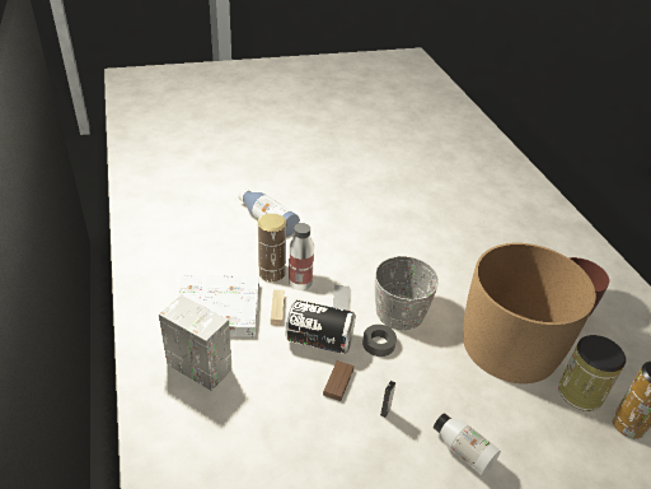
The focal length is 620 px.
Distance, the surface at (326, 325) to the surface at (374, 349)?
about 101 millimeters
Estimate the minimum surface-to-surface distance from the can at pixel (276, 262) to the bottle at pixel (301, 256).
about 10 millimeters
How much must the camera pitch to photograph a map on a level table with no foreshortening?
about 50°
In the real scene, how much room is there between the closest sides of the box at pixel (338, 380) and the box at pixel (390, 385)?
about 67 millimeters
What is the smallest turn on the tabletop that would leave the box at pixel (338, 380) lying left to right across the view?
about 70°
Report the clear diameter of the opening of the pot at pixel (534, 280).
about 184 millimeters
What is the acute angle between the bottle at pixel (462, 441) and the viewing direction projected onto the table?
about 47°
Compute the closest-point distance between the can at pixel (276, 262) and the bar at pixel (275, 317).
about 33 millimeters
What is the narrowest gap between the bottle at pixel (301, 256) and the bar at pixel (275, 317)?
about 26 millimeters
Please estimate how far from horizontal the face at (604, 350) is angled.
about 0°
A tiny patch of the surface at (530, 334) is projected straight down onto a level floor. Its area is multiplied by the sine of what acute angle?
about 1°
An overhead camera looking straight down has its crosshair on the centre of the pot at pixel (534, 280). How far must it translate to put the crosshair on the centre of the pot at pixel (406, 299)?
about 206 millimeters
